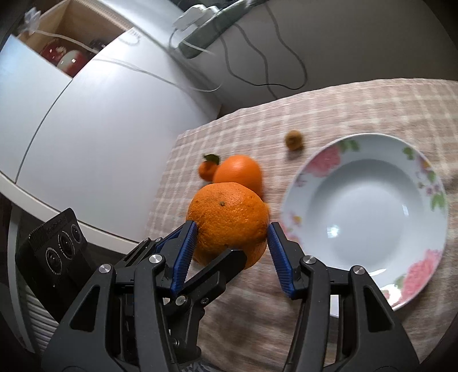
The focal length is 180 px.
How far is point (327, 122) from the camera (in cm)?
21.8
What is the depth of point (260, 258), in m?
0.20
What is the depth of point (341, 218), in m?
0.15
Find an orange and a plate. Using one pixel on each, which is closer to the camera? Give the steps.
Orange: pixel (240, 169), depth ≈ 20.8 cm
Plate: pixel (368, 202), depth ≈ 14.0 cm
Compare the depths: 14.0 < 20.8
Closer to the camera: plate
